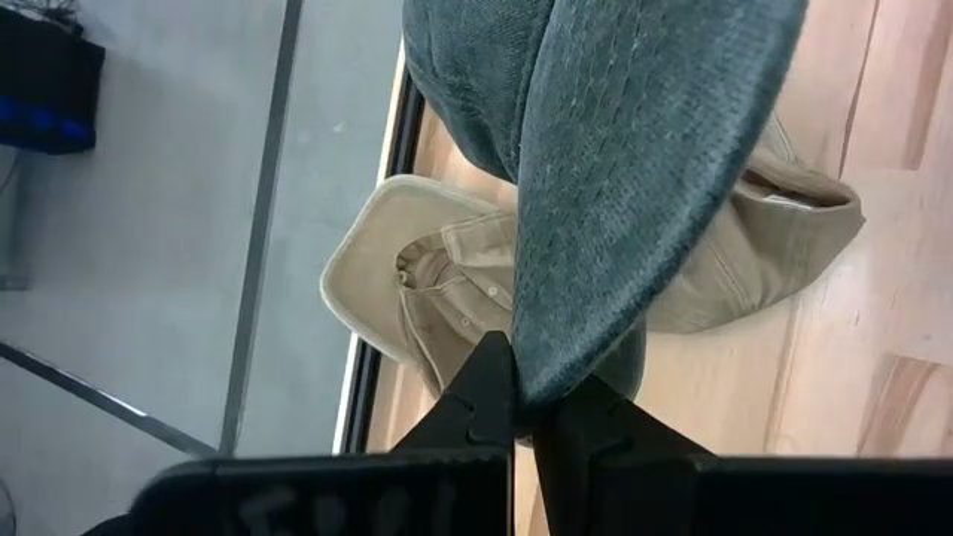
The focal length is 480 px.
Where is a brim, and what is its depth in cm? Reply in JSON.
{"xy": [414, 206], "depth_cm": 45.4}
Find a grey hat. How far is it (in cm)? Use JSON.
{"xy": [600, 97], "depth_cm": 7.8}
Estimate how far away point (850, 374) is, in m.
0.342
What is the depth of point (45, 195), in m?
2.223
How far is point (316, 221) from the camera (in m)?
1.608
